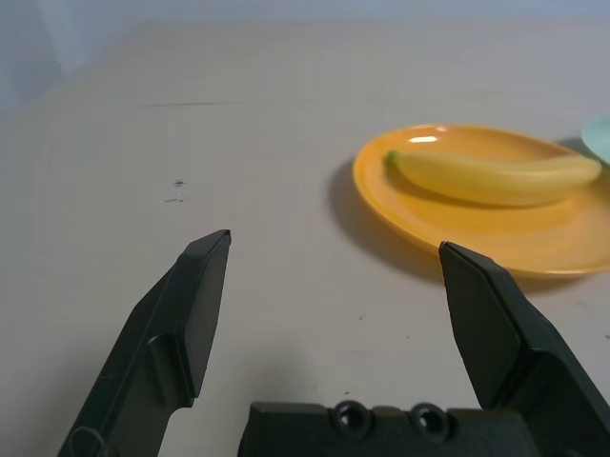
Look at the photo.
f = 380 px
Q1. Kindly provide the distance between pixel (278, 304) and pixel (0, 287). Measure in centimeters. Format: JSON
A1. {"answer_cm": 15.9}

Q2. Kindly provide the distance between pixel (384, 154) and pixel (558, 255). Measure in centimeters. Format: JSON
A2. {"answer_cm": 13.7}

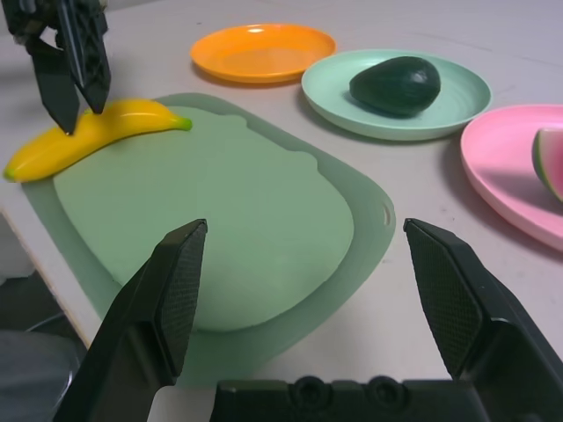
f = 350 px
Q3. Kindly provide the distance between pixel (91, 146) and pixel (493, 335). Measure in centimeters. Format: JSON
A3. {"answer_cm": 33.6}

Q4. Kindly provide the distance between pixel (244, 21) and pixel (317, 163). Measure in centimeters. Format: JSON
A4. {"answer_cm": 43.7}

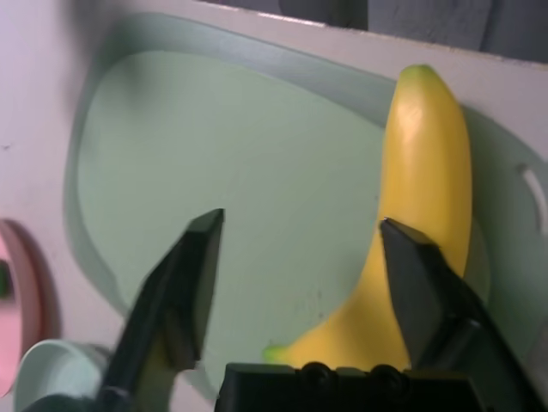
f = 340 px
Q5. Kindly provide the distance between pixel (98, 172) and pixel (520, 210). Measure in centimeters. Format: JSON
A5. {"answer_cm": 28.0}

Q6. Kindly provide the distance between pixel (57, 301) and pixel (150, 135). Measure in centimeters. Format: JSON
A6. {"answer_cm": 20.1}

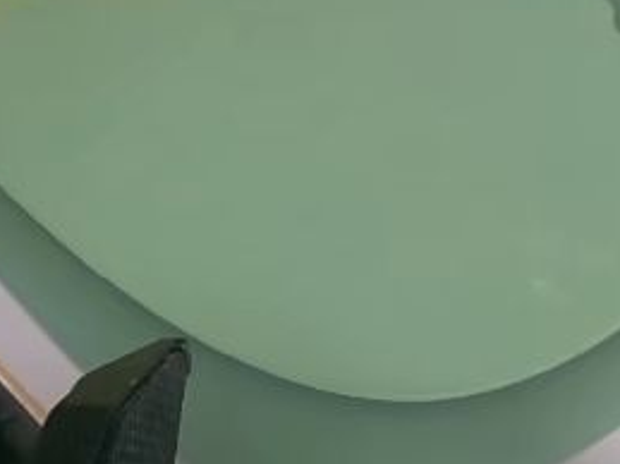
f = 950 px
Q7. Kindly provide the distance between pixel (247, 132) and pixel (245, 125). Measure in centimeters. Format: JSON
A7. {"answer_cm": 0.4}

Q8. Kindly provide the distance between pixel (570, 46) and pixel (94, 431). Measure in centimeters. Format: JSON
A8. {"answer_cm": 23.1}

